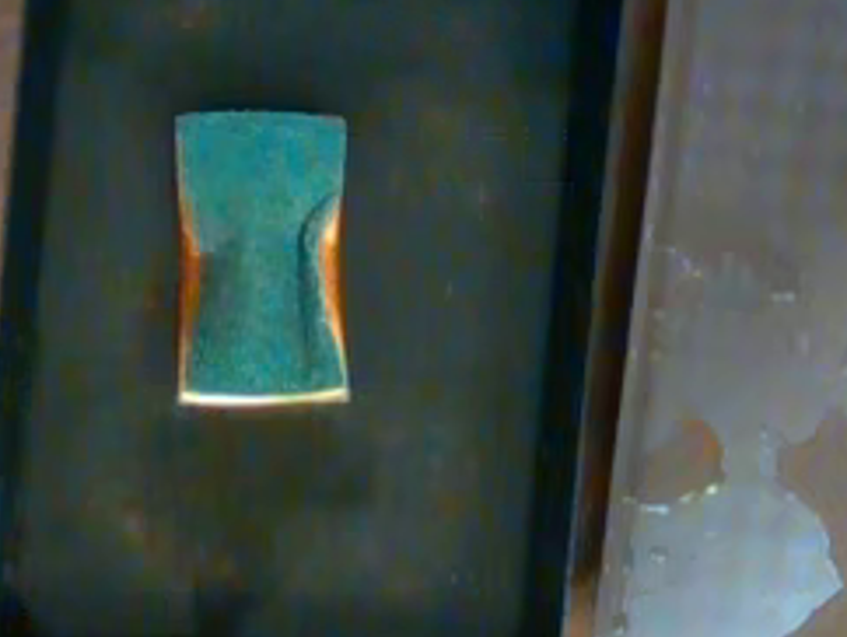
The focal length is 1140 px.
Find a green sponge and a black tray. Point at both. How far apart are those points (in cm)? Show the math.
Green sponge: at (264, 155), depth ≈ 36.7 cm
Black tray: at (278, 551), depth ≈ 39.6 cm
Difference across the image ≈ 13.2 cm
Depth difference = 39.6 - 36.7 = 2.9 cm
Total distance = √(difference across the image² + depth difference²) = √(13.2² + 2.9²) = 13.5 cm
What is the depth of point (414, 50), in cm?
39.9
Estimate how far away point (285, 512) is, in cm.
39.6
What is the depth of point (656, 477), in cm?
41.0
